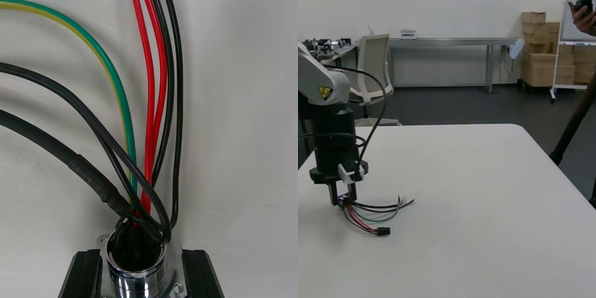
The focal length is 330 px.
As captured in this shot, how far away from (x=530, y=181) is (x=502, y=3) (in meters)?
4.57

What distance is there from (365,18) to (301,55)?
4.49 meters

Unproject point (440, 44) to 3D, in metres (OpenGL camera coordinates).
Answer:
(-0.092, 1.529, -4.890)

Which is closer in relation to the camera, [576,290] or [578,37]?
[576,290]

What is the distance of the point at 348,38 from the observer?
4.76 metres

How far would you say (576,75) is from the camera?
5060 mm

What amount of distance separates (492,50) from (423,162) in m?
4.51

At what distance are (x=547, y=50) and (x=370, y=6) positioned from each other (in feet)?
8.75

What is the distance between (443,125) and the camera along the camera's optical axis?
126.9cm

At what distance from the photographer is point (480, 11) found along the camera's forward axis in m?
4.82

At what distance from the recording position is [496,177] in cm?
85.8

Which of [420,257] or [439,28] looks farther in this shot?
[439,28]

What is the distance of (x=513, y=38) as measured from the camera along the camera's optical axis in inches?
196.21

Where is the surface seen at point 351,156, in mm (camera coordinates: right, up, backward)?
(-193, -17, -671)

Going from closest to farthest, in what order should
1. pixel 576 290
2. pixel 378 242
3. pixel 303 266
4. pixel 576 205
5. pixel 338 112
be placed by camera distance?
pixel 576 290, pixel 303 266, pixel 378 242, pixel 338 112, pixel 576 205

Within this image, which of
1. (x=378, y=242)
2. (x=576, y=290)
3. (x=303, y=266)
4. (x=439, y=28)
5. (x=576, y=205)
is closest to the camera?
(x=576, y=290)

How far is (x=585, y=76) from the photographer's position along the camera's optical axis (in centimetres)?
507.6

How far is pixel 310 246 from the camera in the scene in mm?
598

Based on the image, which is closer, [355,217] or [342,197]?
[355,217]

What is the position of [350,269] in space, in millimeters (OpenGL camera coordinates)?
(-159, -200, -539)

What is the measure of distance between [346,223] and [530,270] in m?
0.37

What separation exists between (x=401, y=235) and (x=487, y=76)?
4835 mm

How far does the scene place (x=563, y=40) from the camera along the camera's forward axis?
14.877ft
